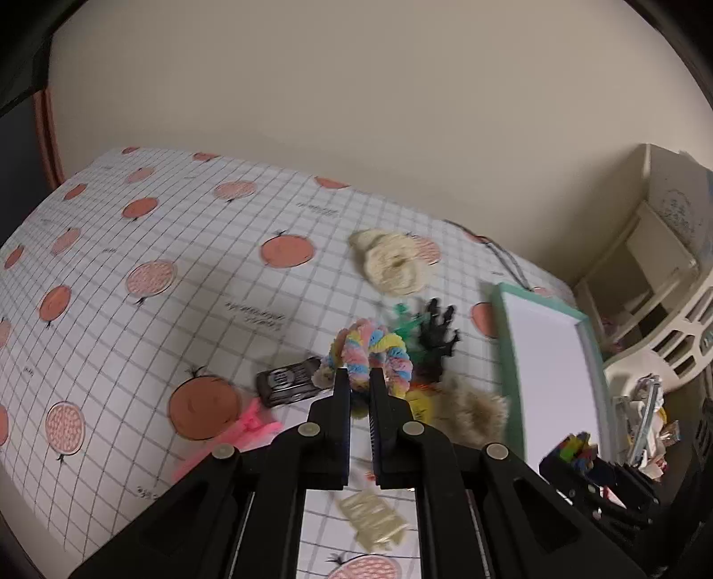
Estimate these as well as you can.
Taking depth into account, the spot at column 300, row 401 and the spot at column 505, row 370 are 24.4 centimetres apart.
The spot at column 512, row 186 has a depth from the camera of 44.0 centimetres.
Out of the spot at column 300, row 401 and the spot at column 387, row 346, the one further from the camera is the spot at column 300, row 401.
